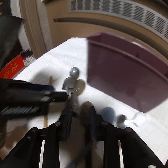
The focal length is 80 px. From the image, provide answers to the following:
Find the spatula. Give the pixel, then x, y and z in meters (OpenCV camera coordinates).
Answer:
(70, 82), at (-0.029, -0.003, 0.170)

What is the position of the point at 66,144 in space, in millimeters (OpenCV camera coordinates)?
(-30, 105, 108)

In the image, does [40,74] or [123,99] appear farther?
[40,74]

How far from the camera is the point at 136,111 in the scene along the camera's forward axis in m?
0.14

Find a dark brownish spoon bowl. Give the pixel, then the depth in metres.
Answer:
(86, 107), 0.150 metres

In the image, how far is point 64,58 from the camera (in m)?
0.24

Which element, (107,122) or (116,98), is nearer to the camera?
(107,122)

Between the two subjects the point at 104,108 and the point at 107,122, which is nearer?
the point at 107,122

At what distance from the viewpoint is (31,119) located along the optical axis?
12.9cm

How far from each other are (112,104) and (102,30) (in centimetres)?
26.4

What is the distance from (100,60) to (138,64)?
0.06 m

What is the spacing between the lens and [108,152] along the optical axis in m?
0.04

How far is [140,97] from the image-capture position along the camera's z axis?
112 millimetres

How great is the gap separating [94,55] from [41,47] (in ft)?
1.57

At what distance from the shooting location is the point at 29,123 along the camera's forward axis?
124 millimetres

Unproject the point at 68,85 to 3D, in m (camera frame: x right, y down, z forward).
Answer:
(-0.033, 0.002, 0.166)

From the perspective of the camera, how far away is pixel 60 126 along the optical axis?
71 mm

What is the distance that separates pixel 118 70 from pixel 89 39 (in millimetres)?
62

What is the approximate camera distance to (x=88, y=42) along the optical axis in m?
0.11
